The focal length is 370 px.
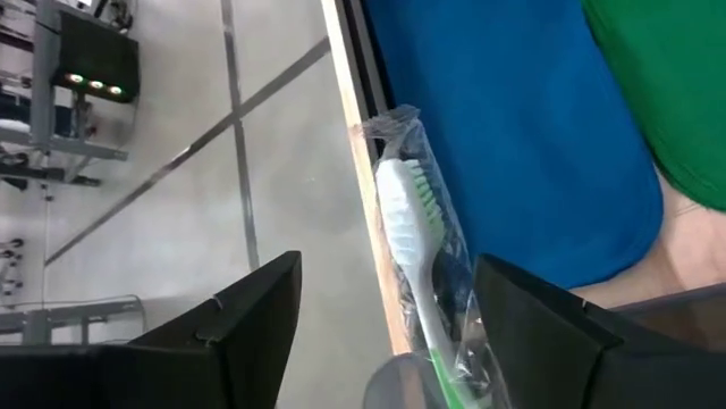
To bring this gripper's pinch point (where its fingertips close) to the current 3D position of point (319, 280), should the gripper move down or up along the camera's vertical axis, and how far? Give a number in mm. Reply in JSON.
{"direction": "down", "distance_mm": 260}

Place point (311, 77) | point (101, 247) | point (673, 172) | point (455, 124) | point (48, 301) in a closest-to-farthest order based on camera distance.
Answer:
point (673, 172) → point (455, 124) → point (311, 77) → point (101, 247) → point (48, 301)

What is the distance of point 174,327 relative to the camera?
6.2 cm

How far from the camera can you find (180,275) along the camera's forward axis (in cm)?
212.7

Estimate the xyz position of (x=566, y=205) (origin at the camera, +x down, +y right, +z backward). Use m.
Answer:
(-0.001, 0.089, -0.161)

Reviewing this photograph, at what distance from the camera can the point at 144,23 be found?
9.319 feet

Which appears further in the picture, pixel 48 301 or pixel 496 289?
pixel 48 301

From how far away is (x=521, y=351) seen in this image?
8.2cm

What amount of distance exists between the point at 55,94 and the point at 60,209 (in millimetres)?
1662

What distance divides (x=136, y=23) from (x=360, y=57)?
3571 mm

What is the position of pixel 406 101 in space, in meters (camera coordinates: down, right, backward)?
(-0.062, 0.024, -0.215)

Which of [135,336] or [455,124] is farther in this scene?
[135,336]

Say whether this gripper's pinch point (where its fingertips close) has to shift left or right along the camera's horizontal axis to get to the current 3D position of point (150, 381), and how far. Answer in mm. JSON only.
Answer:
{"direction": "left", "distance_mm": 34}

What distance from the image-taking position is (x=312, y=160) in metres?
1.503

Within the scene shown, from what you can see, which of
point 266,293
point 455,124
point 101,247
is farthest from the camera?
point 101,247

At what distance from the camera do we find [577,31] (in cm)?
16.5

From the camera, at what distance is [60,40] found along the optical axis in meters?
2.486

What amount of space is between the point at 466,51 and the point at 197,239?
6.923 feet

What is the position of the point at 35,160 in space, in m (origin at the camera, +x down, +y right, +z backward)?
(-0.385, -2.705, -2.977)

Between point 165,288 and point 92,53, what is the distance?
178.8cm

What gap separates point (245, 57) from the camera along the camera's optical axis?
189.8cm

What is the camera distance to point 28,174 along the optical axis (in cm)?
291.9

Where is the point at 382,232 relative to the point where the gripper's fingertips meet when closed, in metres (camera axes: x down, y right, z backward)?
(-0.005, 0.000, -0.098)

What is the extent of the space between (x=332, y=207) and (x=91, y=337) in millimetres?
2300

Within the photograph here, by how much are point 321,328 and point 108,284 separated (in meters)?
2.327

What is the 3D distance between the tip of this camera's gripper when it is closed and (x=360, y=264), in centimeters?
120.8

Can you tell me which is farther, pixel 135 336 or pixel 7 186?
pixel 7 186
